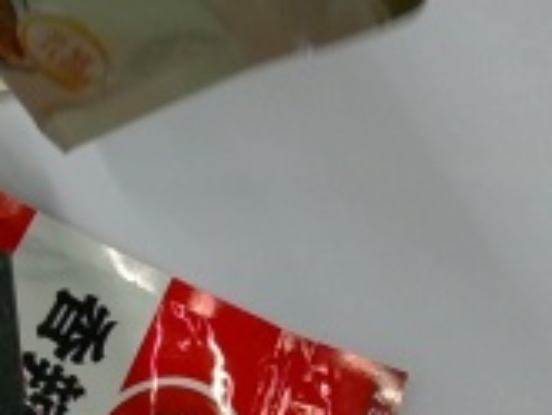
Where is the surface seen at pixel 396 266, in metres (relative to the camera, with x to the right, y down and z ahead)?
(0.052, 0.026, 0.321)

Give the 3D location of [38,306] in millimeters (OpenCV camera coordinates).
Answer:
(-85, 35, 254)

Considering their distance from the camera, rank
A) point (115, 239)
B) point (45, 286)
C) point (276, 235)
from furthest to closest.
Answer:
point (276, 235) → point (115, 239) → point (45, 286)

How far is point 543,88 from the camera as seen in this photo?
39.5 cm

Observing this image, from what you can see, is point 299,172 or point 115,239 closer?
point 115,239

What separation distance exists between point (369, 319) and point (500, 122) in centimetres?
13.6

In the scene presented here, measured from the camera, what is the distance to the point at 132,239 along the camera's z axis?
0.946 feet

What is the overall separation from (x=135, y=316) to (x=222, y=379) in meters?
0.041

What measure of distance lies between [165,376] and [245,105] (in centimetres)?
12.9

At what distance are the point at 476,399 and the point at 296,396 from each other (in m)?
0.083

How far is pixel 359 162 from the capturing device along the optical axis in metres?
0.338

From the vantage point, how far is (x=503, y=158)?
366 mm

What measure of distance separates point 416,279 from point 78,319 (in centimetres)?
14.7

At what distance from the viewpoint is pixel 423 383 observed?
11.89 inches

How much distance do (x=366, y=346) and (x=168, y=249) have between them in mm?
91

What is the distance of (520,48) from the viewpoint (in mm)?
402

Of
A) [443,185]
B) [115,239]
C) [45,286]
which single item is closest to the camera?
[45,286]

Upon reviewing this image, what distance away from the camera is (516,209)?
356 mm

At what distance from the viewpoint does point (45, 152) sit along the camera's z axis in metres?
0.292

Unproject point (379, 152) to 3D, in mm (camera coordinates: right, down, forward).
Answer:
(48, -25, 344)

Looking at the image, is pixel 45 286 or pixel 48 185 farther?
pixel 48 185

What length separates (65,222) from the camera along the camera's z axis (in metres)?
0.282
